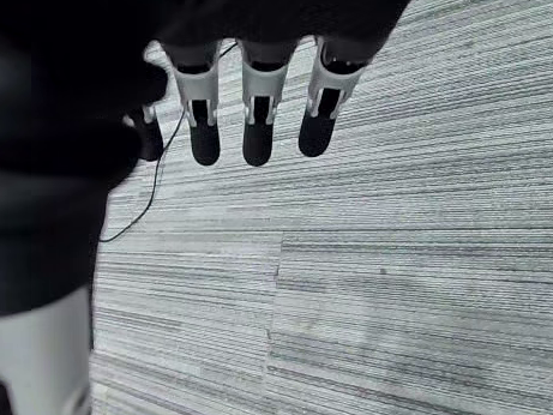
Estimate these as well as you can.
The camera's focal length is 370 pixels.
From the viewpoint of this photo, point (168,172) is 78 cm away.
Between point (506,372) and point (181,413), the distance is 49 cm.
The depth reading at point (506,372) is 43 cm.
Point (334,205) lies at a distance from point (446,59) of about 26 cm.
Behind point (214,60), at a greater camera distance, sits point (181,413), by 47 cm.
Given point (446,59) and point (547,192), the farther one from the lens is point (446,59).
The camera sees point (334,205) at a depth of 58 cm.
